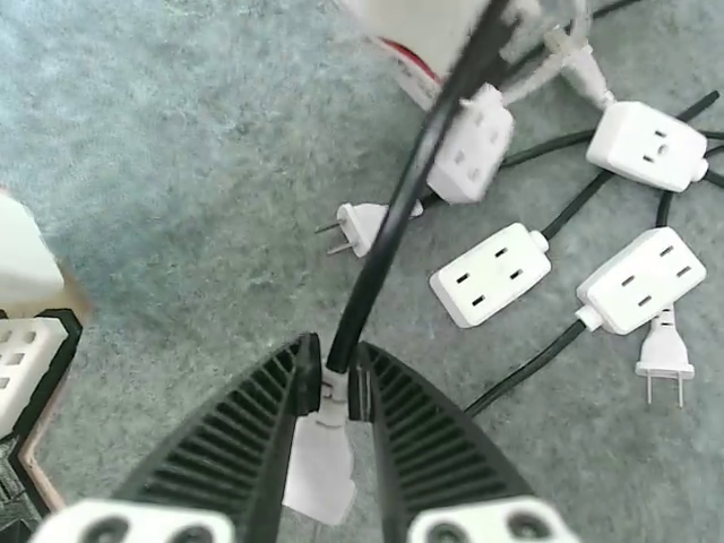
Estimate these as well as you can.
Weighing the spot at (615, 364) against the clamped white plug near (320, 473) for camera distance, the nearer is the clamped white plug near (320, 473).
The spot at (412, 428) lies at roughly 3.9 inches from the camera.
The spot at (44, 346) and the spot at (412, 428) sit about 7.1 inches from each other.
